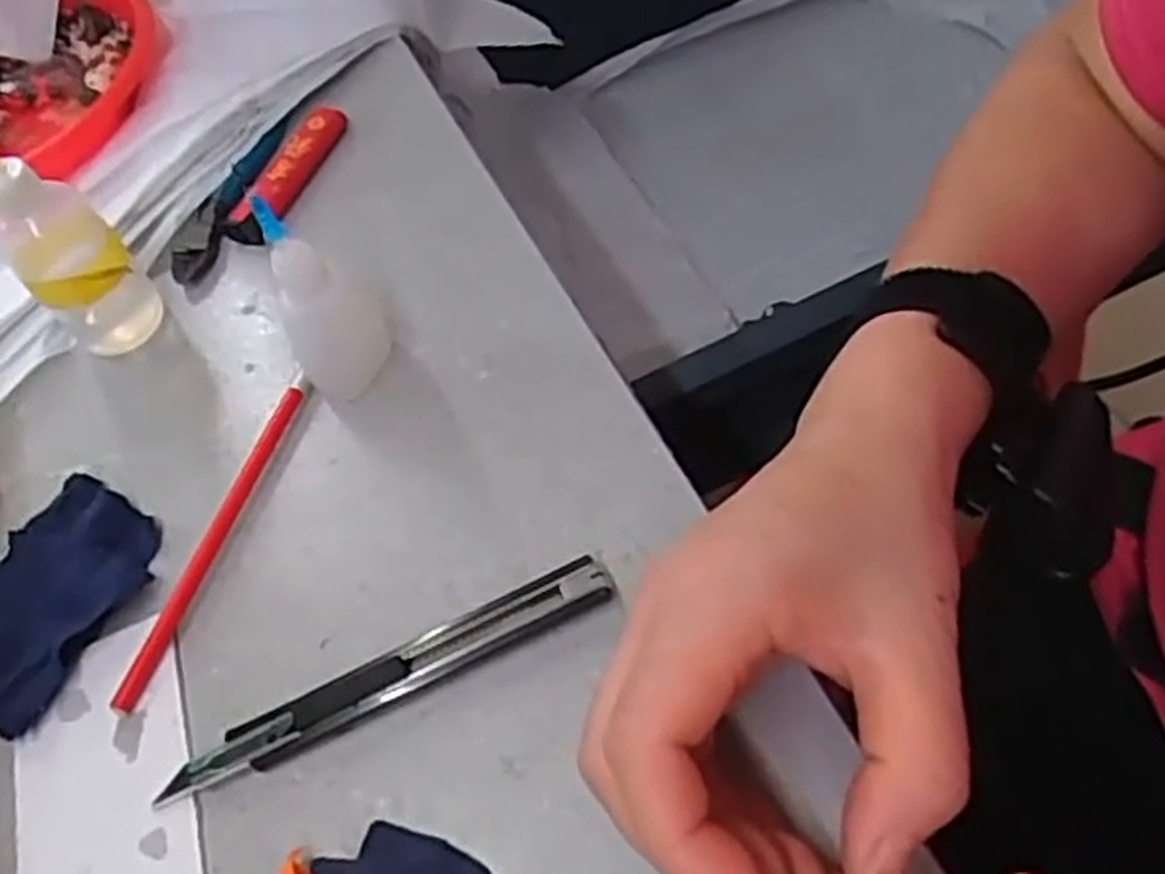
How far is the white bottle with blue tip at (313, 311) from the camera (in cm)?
36.2
